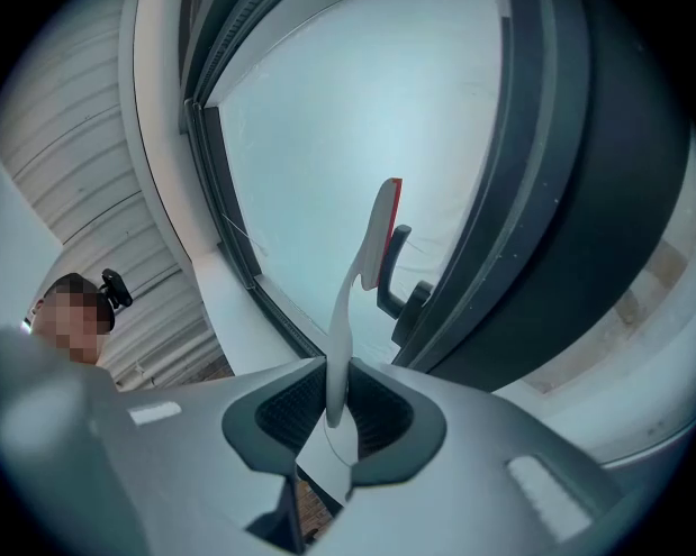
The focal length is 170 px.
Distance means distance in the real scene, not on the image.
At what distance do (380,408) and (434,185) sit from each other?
0.17 m

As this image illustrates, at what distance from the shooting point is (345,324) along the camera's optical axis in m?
0.11

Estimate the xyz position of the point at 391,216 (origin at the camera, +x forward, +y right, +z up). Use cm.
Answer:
(11.0, 3.0, 4.2)

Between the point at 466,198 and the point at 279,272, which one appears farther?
the point at 279,272

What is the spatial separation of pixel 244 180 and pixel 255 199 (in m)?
0.09

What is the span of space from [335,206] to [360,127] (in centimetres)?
11.0

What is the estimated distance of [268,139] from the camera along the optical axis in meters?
0.26

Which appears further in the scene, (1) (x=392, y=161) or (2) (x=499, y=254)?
(1) (x=392, y=161)

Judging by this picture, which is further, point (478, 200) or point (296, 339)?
point (296, 339)

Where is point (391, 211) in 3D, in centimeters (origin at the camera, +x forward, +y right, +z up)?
(10.9, 3.0, 4.5)

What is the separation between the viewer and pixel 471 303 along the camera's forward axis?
0.319 ft

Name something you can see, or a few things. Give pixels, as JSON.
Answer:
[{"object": "window glass", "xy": [355, 130]}, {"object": "squeegee", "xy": [355, 275]}]

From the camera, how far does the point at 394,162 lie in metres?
0.15

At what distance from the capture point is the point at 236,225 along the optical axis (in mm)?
611

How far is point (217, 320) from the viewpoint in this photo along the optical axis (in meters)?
0.69

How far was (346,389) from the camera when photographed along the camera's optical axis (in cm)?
9.6

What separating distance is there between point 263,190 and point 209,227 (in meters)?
1.04

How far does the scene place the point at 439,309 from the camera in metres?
0.12
